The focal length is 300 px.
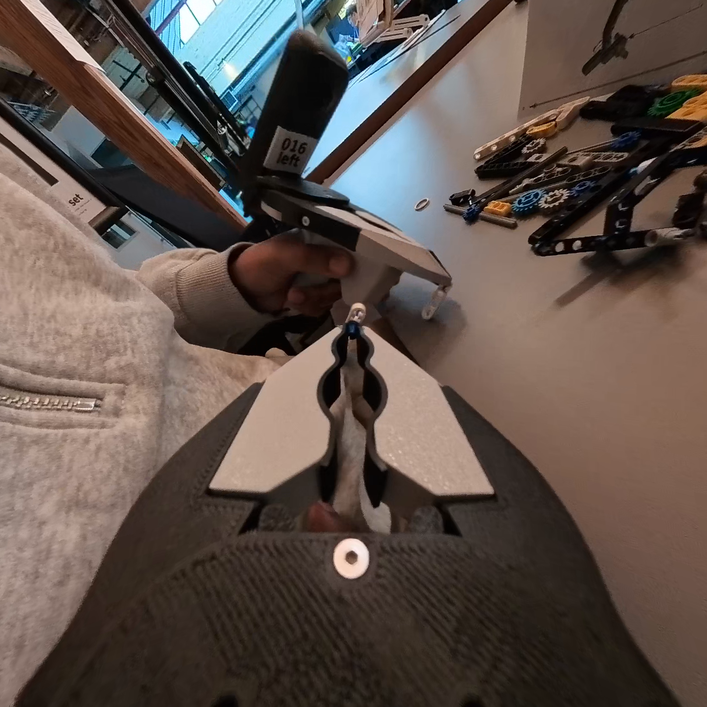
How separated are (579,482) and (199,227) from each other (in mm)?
1243

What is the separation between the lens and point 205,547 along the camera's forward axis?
5.5 centimetres

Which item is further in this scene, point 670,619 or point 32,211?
point 32,211

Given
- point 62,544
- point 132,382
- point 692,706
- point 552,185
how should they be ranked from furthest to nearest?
point 552,185, point 132,382, point 62,544, point 692,706

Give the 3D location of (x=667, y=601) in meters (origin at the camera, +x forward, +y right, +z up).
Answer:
(0.084, 0.089, -0.070)

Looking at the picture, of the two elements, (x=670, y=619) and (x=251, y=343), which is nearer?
(x=670, y=619)

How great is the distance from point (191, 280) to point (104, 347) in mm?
122

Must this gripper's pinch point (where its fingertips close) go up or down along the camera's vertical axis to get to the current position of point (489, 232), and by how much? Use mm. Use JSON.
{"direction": "up", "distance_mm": 79}

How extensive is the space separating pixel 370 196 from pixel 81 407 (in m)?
0.432

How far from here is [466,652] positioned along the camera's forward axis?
0.133ft

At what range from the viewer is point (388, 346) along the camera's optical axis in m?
0.114

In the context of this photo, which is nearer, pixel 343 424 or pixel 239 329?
pixel 343 424

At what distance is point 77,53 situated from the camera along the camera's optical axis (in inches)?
50.47

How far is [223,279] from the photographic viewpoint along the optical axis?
24.5 centimetres

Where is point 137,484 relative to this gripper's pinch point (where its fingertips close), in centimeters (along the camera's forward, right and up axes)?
(-2.8, -9.1, -7.0)

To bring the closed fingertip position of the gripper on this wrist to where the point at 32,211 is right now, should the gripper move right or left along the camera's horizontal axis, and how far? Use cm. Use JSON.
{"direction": "left", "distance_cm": 18.5}

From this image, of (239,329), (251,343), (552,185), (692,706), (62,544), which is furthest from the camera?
(251,343)

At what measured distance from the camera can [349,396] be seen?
206mm

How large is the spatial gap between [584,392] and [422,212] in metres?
0.251

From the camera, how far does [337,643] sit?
0.041 meters

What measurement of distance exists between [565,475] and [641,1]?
0.302 m

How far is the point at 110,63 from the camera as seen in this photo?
177.02 inches

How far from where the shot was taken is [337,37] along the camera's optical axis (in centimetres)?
432.1

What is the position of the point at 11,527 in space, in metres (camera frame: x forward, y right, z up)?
(0.095, -0.110, -0.056)

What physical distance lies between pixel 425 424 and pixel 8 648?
130 mm

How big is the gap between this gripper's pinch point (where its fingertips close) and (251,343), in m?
0.206

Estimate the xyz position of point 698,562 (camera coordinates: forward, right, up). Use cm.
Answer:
(8.4, 9.8, -6.0)
